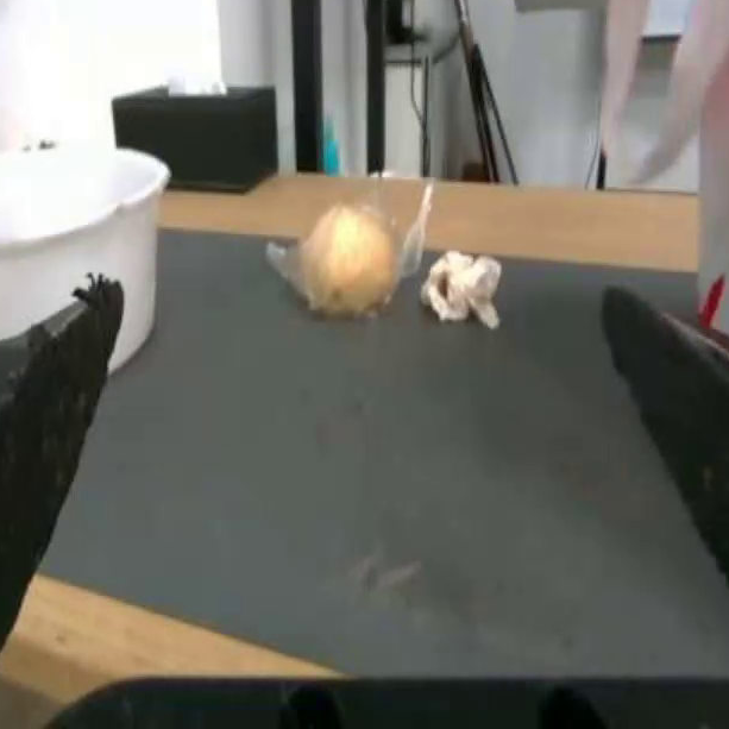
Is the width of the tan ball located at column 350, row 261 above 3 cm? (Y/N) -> Y
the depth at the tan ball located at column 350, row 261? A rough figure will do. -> 44 cm
